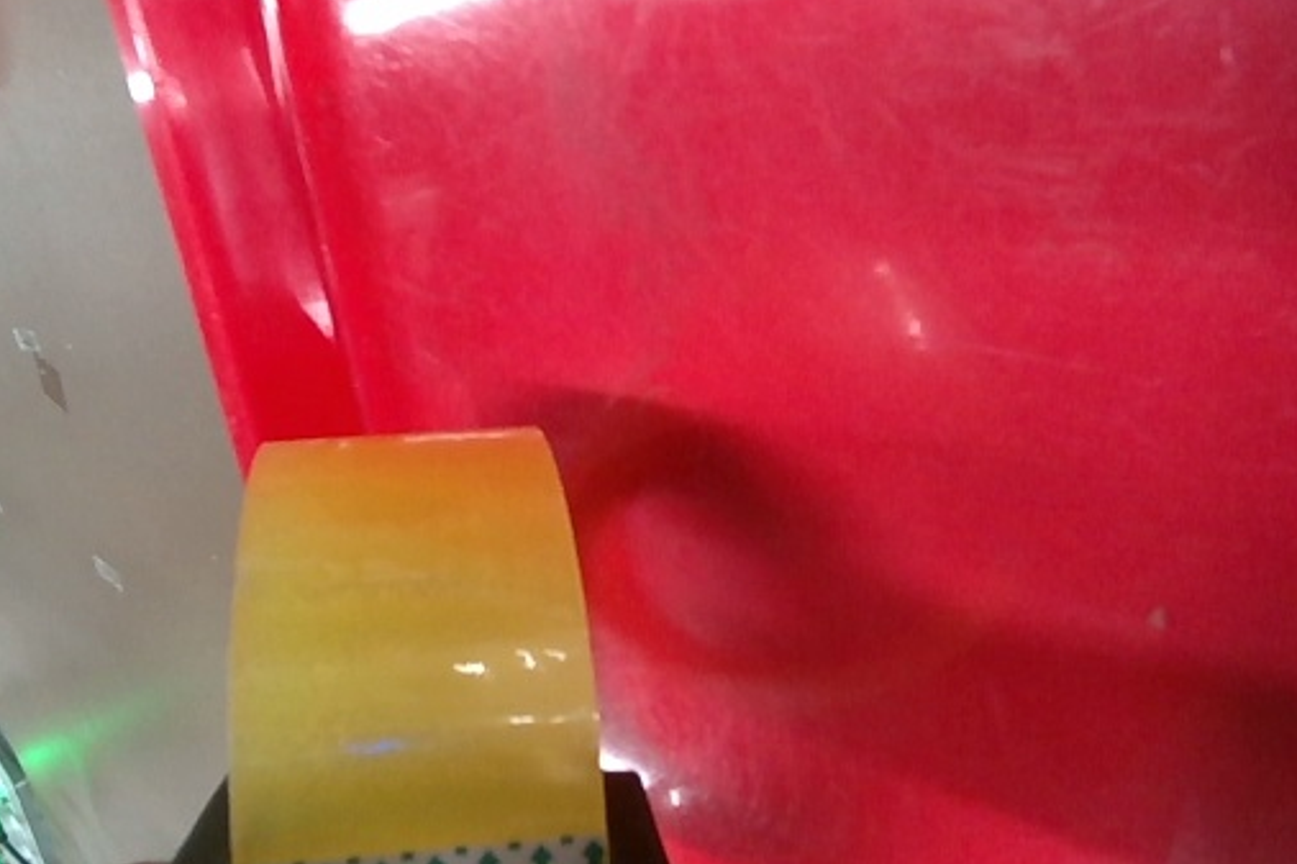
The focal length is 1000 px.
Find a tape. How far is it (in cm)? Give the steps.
Location: (413, 665)
Edges: (233, 768), (598, 744)
Size in the image = √((598 − 233)² + (768 − 744)²) = 366 px
Real size ≈ 4.5 cm
Distance = focal length × real size / size in the image = 1000 × 4.5 / 366 = 12.3 cm
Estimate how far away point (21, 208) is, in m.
0.42
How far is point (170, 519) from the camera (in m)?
0.43
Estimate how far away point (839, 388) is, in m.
0.16
